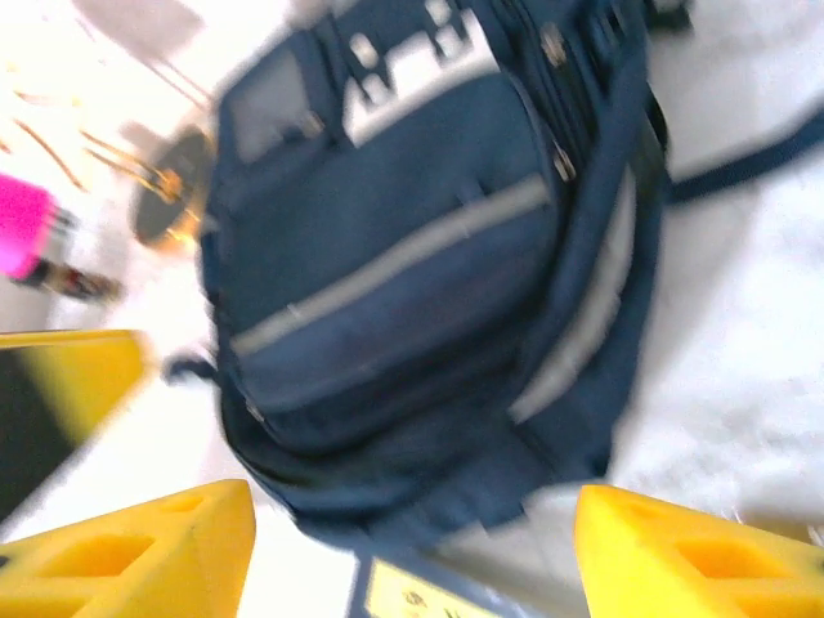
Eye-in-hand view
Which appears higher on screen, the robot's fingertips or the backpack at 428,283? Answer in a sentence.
The backpack at 428,283 is higher in the frame.

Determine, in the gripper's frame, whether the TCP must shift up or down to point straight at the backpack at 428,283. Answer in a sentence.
To aim directly at the backpack at 428,283, the end effector must shift, in its own frame, down.

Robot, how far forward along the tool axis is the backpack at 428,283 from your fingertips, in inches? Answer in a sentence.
For the fingertips to be even with the backpack at 428,283, the arm must advance 7.1 in.

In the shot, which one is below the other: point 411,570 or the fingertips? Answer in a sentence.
In the shot, point 411,570 is below the fingertips.

